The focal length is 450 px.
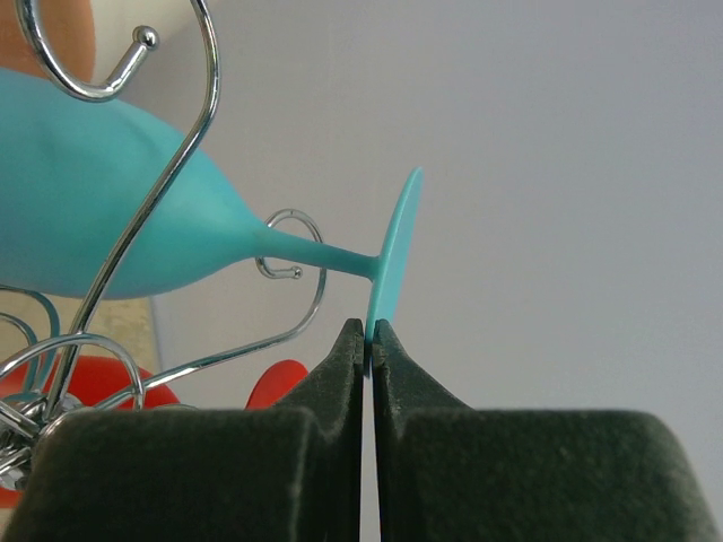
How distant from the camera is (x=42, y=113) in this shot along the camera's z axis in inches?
5.71

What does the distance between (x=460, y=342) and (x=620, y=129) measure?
0.240 meters

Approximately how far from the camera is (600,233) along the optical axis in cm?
38.3

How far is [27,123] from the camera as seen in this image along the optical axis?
0.142 metres

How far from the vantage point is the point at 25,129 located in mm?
142

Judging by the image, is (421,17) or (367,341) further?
(421,17)

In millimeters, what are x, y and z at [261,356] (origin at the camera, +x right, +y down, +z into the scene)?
(-134, 98, 551)

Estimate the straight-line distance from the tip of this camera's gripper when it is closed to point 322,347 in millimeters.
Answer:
378

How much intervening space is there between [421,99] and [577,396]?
1.049ft

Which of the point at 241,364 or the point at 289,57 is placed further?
the point at 241,364

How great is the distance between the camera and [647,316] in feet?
1.278

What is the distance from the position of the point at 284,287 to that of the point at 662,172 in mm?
381

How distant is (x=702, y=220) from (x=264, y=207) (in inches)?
15.96

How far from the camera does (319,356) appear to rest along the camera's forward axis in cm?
52.4

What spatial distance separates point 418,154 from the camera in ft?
1.354

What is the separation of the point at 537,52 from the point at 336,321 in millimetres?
324

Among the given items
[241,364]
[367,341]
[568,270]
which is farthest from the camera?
[241,364]

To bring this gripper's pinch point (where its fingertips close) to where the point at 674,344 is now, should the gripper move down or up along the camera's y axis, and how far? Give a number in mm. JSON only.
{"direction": "down", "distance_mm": 44}

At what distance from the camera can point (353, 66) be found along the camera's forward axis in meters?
0.406

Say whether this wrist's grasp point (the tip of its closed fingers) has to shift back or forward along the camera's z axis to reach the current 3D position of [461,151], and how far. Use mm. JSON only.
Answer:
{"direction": "forward", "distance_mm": 250}

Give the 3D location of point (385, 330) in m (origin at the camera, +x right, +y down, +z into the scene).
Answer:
(0.005, 0.016, 0.130)

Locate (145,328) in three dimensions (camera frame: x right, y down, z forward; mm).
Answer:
(-281, 64, 552)

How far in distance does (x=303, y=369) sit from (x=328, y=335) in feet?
0.989

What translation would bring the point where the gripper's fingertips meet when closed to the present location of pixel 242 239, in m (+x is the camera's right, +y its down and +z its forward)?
(-0.044, -0.029, 0.009)

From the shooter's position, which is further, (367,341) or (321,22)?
(321,22)

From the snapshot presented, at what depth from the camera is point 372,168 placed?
0.431 meters

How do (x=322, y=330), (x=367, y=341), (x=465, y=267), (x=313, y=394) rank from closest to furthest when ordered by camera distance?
(x=313, y=394)
(x=367, y=341)
(x=465, y=267)
(x=322, y=330)
